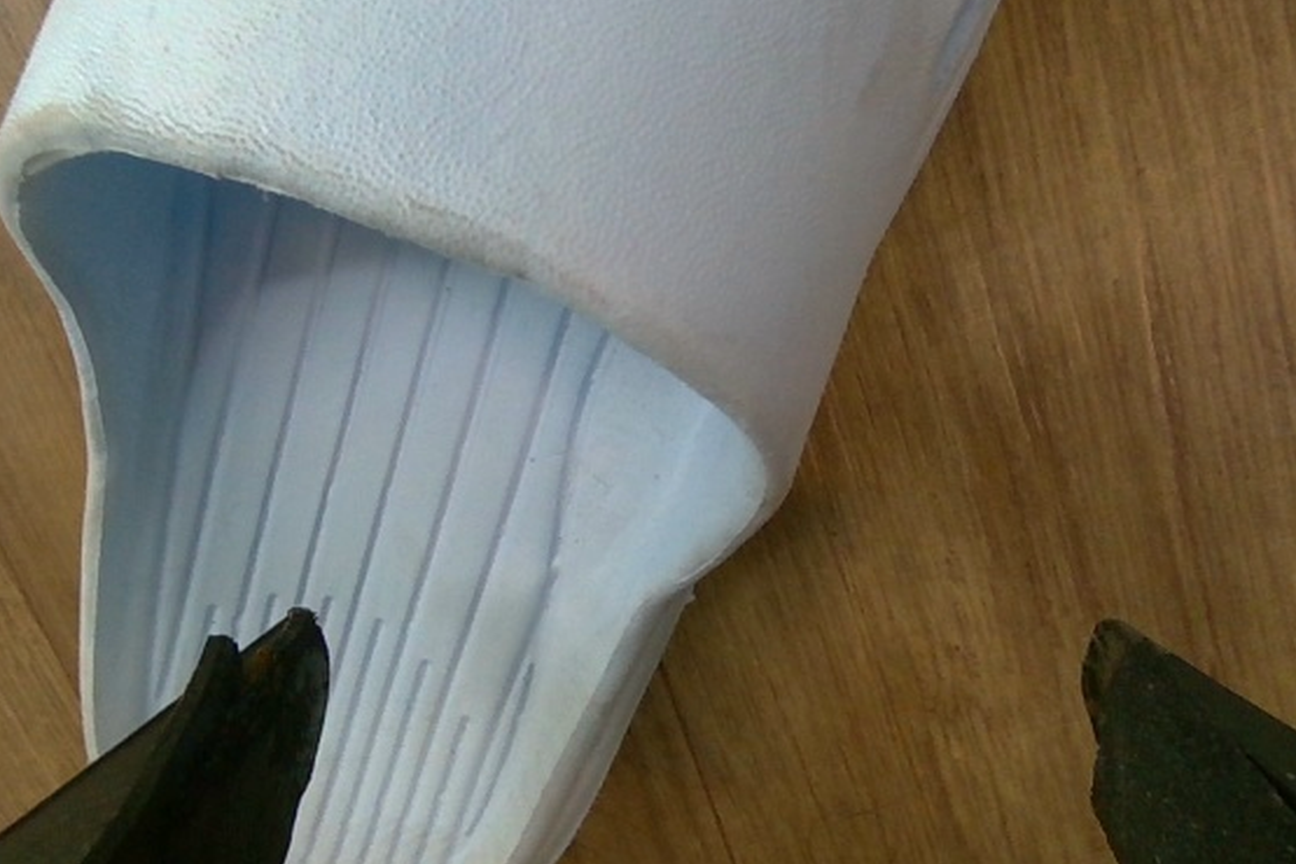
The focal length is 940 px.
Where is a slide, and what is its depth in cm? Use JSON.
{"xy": [568, 87], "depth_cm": 7.1}
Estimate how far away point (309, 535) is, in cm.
13.7
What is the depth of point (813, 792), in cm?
15.1
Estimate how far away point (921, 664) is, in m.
0.14
